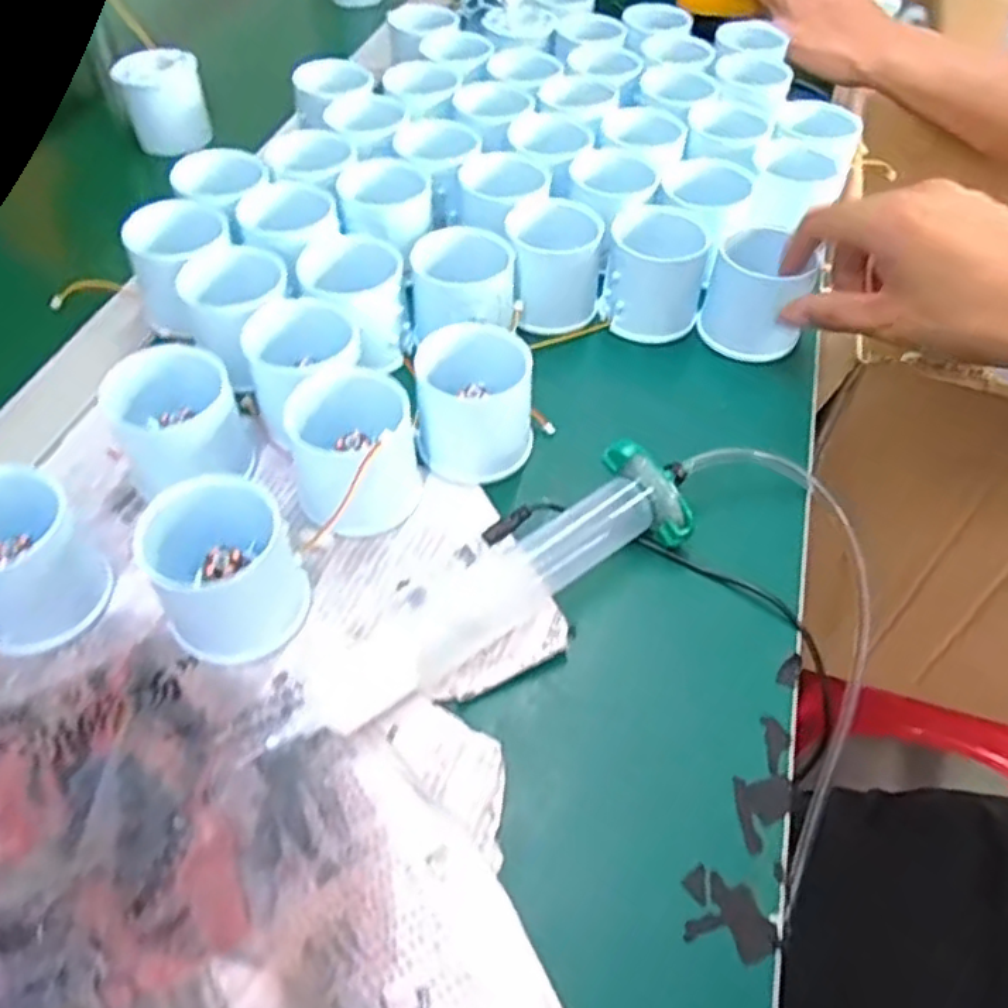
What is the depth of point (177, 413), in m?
0.333
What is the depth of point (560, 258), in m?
0.418
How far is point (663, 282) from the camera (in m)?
0.416
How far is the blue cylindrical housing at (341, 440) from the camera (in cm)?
35.2
